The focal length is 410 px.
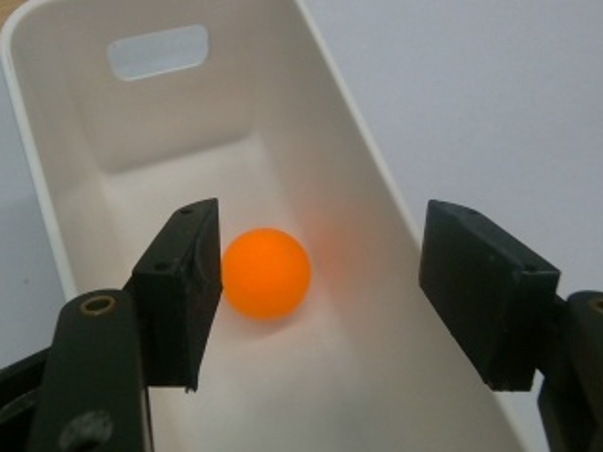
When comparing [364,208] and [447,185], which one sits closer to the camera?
[364,208]

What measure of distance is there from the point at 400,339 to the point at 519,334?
3.14 inches

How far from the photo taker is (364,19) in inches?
11.12

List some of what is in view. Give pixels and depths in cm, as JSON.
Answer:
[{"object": "orange ball", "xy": [264, 274], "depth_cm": 17.9}, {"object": "long white bin", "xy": [325, 132], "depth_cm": 15.1}]

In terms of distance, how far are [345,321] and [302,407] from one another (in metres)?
0.045

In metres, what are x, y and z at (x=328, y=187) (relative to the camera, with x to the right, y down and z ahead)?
(0.011, -0.015, 0.164)

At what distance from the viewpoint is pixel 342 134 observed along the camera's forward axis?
0.462 feet

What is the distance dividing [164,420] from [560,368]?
0.159 meters

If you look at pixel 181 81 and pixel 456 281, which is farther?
pixel 181 81

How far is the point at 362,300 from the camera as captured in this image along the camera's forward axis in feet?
0.557

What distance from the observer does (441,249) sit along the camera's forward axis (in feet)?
0.307

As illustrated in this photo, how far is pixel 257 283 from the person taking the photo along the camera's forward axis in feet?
0.585

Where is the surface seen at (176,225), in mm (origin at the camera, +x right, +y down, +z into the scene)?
(-28, 0, 89)

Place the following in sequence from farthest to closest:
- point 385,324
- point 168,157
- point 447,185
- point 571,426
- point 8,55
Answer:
point 447,185
point 168,157
point 385,324
point 8,55
point 571,426

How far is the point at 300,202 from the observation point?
0.199 metres

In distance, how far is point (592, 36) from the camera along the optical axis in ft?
1.025

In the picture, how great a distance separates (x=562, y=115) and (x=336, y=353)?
0.223 metres

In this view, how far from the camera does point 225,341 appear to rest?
19.2 cm
